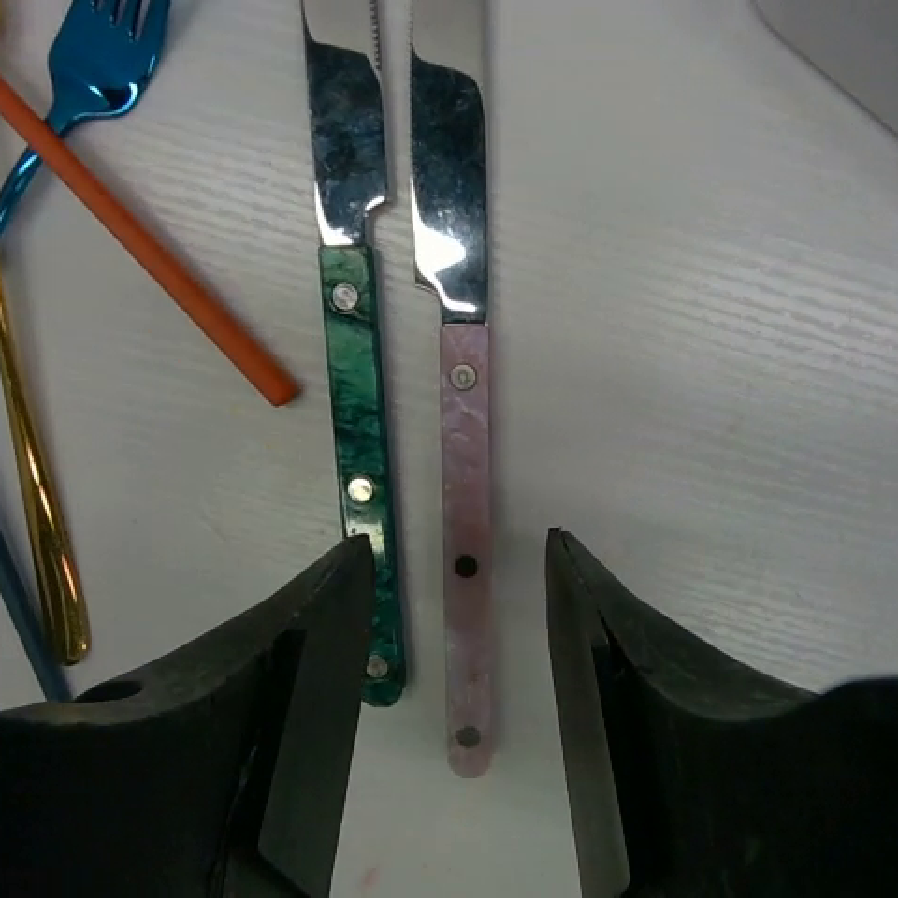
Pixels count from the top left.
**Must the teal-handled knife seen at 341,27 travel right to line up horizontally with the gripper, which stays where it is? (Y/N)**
Y

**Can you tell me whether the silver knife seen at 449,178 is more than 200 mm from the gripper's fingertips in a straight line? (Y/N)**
N

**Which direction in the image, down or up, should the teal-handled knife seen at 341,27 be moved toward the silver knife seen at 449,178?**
down

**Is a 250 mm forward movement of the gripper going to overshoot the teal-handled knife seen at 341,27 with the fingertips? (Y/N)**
Y

